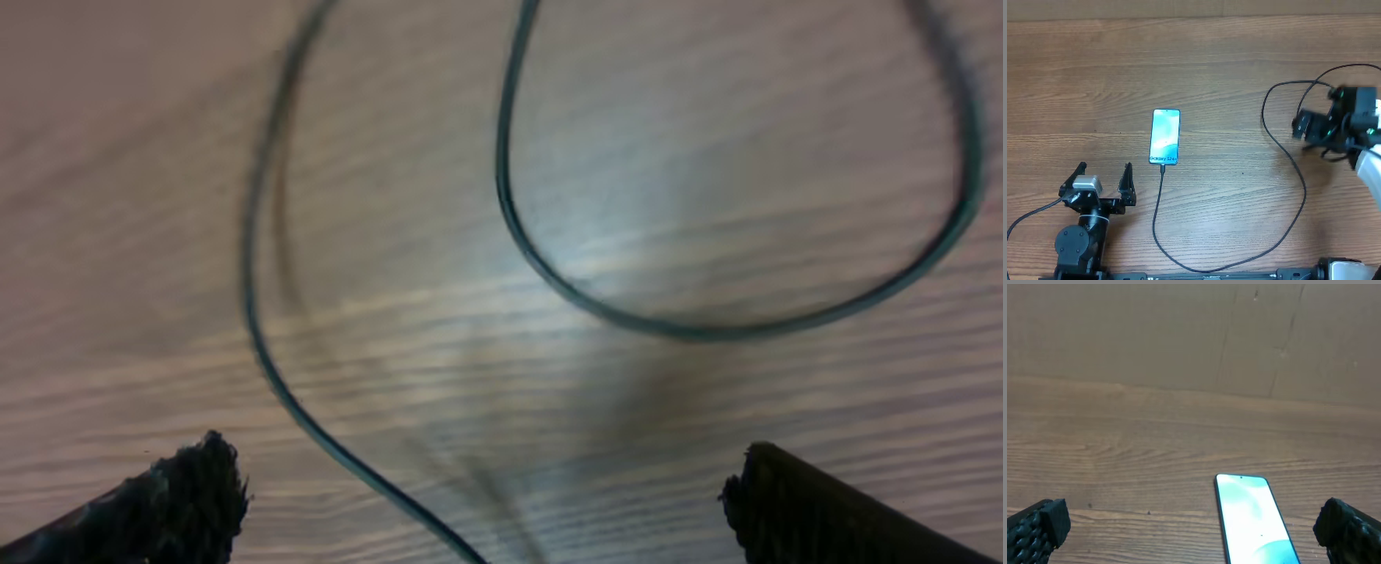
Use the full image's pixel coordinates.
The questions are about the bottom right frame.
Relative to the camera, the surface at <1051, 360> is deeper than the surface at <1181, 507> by 24.2 centimeters.
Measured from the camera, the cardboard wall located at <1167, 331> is 55.2 centimeters away.
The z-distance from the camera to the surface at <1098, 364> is 56.6 centimeters.
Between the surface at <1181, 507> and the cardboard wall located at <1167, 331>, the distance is 39.3 centimeters.
